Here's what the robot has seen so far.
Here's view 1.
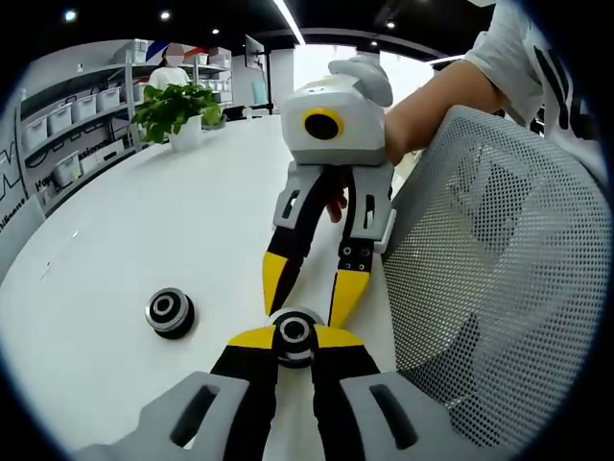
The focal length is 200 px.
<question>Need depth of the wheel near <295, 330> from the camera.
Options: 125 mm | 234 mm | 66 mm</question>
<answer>125 mm</answer>
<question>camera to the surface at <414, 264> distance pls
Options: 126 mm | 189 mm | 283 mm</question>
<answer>189 mm</answer>
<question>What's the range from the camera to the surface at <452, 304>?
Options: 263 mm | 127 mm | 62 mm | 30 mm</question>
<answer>127 mm</answer>
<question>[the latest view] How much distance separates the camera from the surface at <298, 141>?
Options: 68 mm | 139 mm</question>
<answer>139 mm</answer>
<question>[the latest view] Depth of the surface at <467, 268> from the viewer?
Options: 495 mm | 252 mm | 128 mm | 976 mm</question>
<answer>128 mm</answer>
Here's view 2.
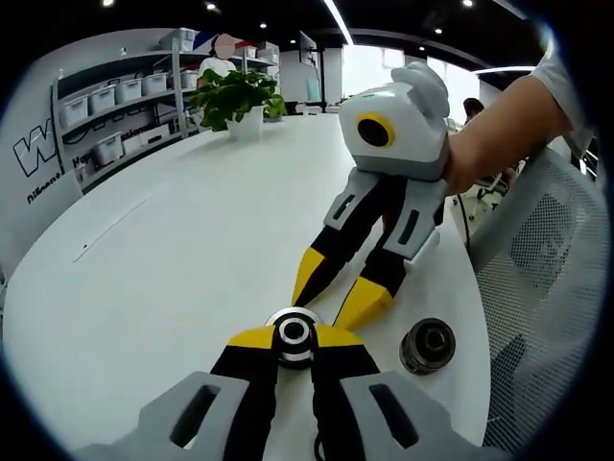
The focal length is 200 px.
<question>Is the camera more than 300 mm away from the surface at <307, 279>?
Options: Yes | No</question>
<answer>No</answer>
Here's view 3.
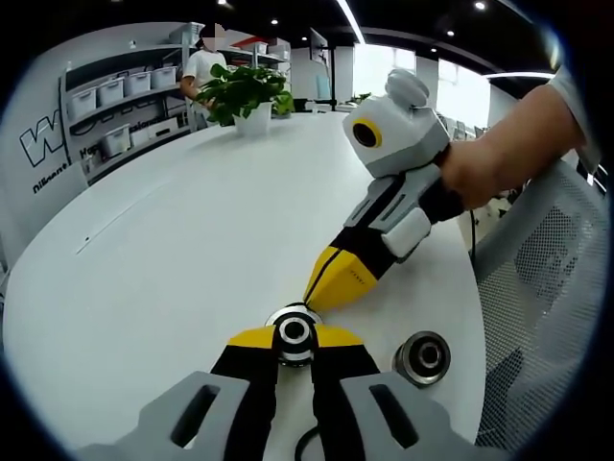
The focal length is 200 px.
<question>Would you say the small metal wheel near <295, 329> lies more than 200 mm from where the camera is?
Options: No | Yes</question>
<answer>No</answer>
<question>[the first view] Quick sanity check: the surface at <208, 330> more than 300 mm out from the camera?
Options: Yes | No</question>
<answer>No</answer>
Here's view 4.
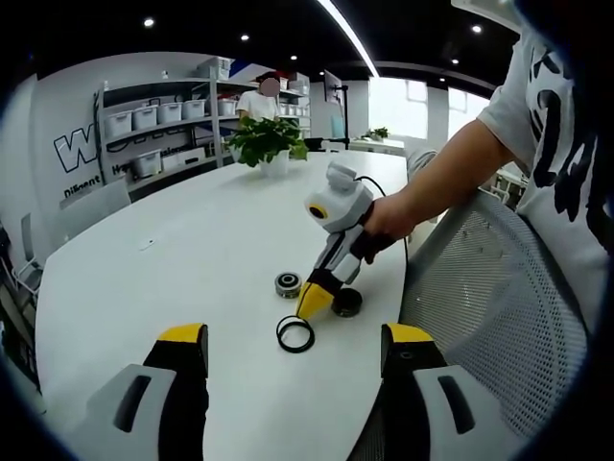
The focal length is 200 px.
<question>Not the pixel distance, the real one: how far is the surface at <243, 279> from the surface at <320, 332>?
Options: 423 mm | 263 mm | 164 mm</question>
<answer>164 mm</answer>
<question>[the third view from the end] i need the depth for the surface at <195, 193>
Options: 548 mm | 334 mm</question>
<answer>334 mm</answer>
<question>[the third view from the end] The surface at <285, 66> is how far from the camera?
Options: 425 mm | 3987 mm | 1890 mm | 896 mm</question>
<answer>3987 mm</answer>
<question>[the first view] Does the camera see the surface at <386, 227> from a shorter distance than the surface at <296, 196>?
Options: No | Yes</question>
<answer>Yes</answer>
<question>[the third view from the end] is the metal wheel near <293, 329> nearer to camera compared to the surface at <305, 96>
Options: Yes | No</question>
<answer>Yes</answer>
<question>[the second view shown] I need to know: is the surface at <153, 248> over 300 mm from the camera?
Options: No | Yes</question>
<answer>No</answer>
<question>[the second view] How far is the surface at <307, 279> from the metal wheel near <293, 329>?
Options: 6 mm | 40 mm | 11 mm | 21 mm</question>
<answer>40 mm</answer>
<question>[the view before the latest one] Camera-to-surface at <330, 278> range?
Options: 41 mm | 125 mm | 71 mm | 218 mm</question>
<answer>125 mm</answer>
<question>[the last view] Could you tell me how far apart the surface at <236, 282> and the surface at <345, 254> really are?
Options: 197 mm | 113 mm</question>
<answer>197 mm</answer>
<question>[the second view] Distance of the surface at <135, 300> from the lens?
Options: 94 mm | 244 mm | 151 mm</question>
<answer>151 mm</answer>
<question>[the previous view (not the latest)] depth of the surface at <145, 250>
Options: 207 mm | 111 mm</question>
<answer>207 mm</answer>
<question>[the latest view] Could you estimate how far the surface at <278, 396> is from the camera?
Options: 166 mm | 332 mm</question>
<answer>166 mm</answer>
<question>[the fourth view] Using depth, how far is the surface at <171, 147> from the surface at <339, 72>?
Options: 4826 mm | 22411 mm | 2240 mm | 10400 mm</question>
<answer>4826 mm</answer>
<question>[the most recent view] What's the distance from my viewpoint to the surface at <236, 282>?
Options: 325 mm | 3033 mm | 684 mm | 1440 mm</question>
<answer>325 mm</answer>
